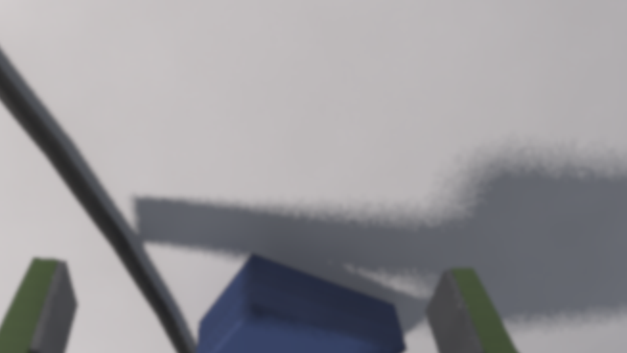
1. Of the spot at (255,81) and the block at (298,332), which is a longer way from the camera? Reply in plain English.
The block at (298,332) lies farther out.
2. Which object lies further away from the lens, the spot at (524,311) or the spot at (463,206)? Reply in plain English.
The spot at (524,311) is deeper.
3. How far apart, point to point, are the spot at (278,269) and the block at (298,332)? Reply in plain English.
Best guess: 0.019 m.
